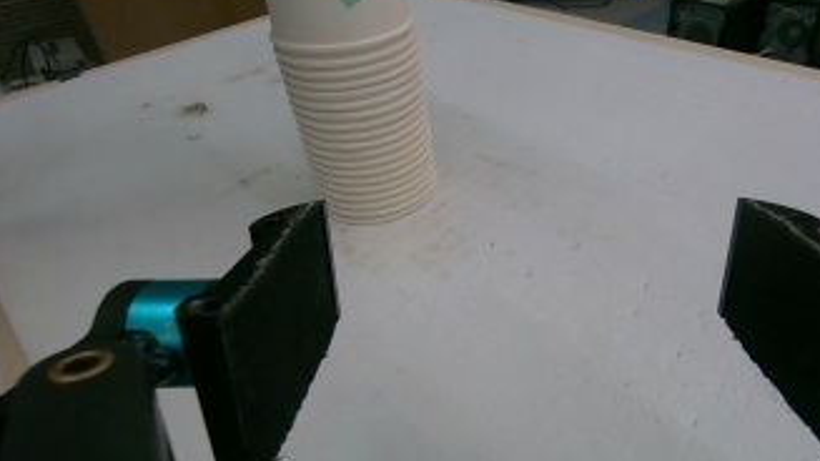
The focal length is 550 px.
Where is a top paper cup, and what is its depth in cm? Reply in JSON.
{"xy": [337, 1], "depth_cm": 23.8}
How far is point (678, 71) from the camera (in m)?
0.443
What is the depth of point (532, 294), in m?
0.260
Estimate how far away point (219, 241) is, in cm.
30.7
